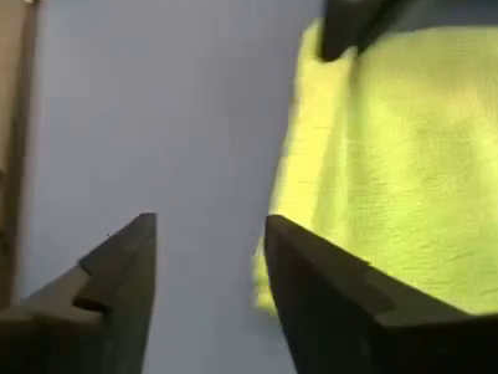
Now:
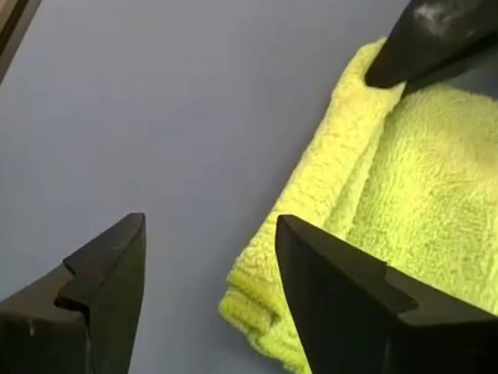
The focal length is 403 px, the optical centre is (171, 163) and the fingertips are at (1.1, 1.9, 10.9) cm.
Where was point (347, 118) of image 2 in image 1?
[309, 101]
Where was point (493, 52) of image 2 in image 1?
out of view
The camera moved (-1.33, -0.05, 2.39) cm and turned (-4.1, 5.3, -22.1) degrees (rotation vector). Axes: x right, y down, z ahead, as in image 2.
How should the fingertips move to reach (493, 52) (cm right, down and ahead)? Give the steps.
In image 1: out of view, so can't triangulate
Estimated depth ~ 18.5 cm
Right of the camera ~ 15.0 cm
Down from the camera ~ -5.2 cm
Offset = (right, down, depth) - fingertips = (15.0, -5.2, 18.5) - (1.1, 1.9, 10.9) = (13.9, -7.1, 7.6) cm
Between the fingers? no
